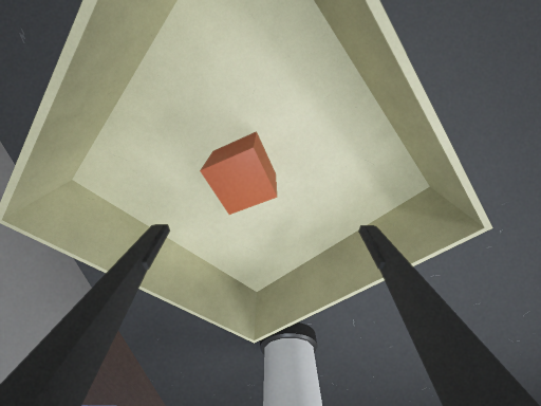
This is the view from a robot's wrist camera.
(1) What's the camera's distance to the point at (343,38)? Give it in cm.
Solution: Its depth is about 12.4 cm.
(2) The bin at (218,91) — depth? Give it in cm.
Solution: Maybe 14.8 cm.
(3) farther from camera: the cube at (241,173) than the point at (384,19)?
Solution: Yes.
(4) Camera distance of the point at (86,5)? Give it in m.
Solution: Approximately 0.081 m.
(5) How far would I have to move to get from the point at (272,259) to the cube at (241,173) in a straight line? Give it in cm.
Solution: Close to 13.3 cm.
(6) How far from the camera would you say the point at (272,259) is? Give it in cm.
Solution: Roughly 24.1 cm.
